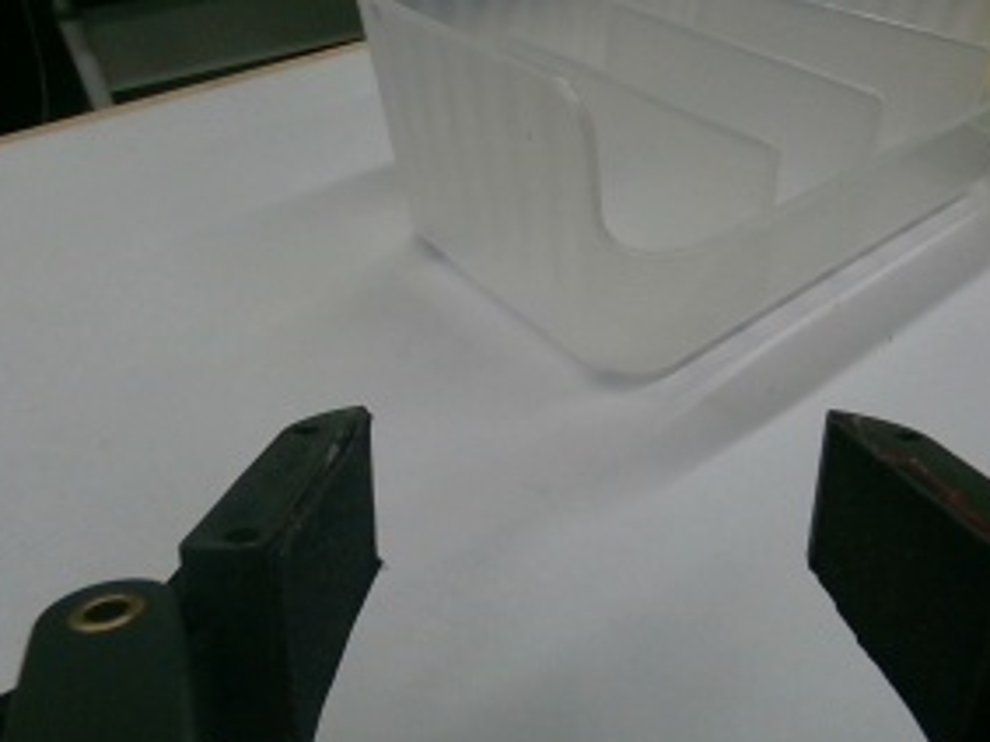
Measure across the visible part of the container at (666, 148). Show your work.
Physical size ≈ 21.5 cm
Edges: (404, 187), (963, 187)
Size in pixels = 963 − 404 = 559 px
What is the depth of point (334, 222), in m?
0.31
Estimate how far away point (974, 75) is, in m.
0.27
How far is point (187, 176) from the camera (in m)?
0.34
